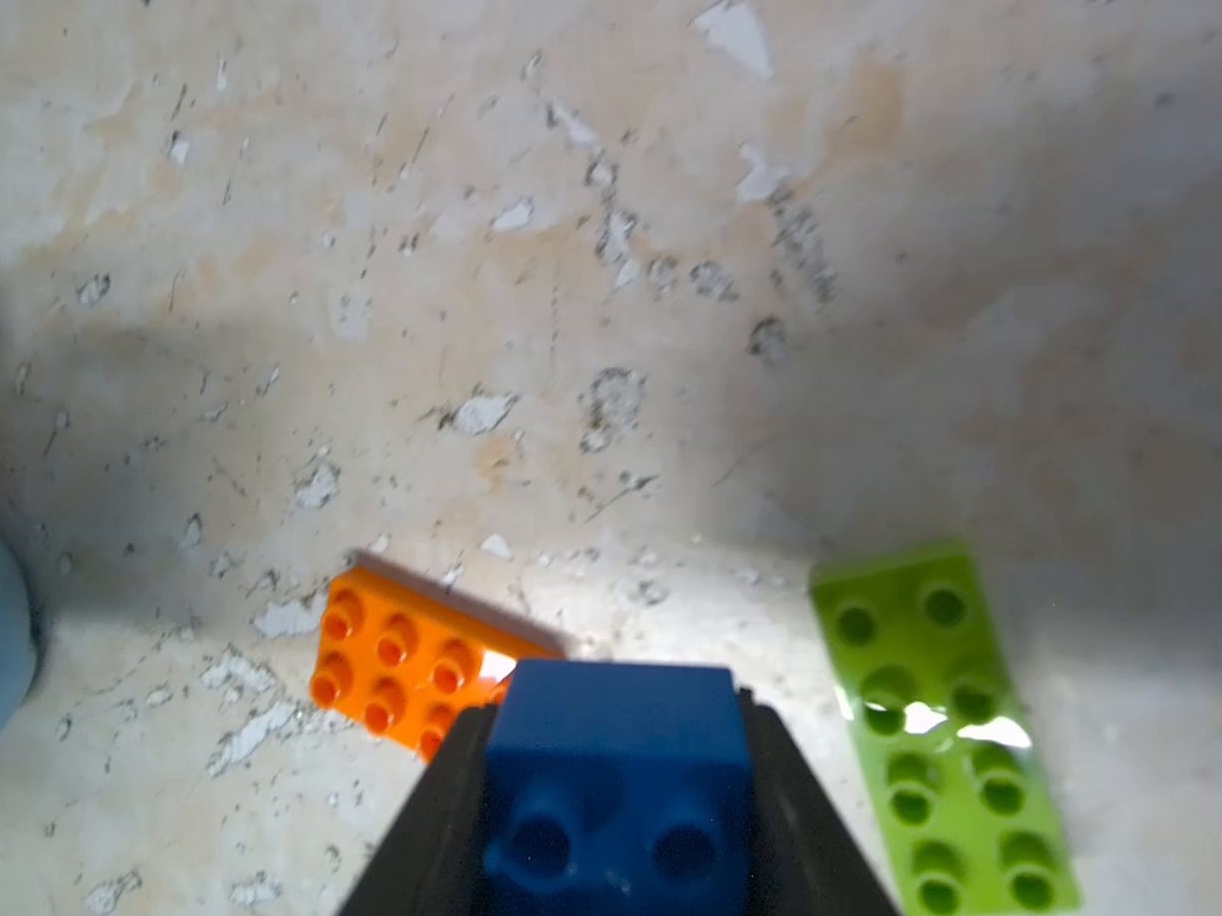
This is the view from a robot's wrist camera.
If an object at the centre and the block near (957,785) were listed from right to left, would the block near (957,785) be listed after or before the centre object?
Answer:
before
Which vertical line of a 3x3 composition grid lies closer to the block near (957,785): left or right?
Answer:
right
